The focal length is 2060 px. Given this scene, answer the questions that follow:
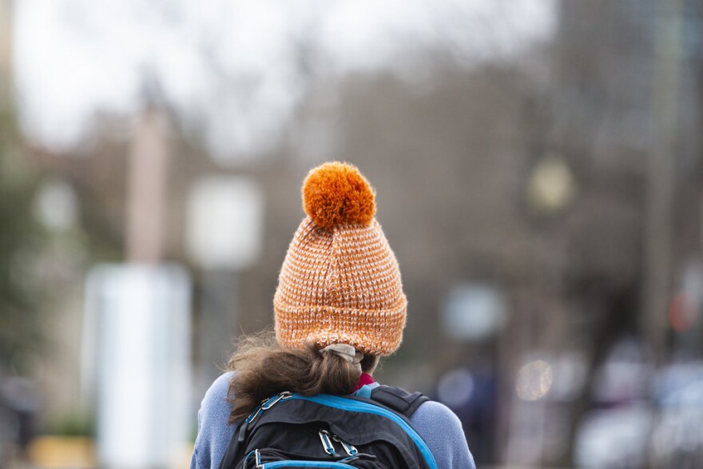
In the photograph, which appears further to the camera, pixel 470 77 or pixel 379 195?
pixel 379 195

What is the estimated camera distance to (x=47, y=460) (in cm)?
2684

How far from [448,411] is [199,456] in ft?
1.90

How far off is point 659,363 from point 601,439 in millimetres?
7405

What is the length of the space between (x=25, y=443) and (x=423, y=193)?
9949mm

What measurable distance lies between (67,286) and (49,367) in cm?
195

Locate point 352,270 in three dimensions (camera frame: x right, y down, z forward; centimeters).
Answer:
(0, 8, 446)

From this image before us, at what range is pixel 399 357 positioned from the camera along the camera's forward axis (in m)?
63.0

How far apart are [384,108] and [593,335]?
11.7 m

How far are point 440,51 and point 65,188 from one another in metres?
19.6

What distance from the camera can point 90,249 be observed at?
48219mm

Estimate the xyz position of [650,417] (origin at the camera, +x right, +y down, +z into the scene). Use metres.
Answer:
(3.64, 2.23, 25.11)

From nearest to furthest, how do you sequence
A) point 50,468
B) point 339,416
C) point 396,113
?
point 339,416 → point 50,468 → point 396,113

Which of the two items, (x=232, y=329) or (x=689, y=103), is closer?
(x=689, y=103)

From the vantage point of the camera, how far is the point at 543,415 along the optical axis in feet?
122

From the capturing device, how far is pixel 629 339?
1426 inches

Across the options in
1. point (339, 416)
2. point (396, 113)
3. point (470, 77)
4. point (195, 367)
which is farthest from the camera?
point (195, 367)

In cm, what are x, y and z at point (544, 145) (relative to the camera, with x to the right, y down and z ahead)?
(249, -115, 2666)

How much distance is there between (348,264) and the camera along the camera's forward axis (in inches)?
175

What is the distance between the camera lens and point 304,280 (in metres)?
4.50

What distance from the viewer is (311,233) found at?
4586mm

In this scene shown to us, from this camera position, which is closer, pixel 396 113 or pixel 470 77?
pixel 470 77

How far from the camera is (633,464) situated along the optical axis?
26.8 meters
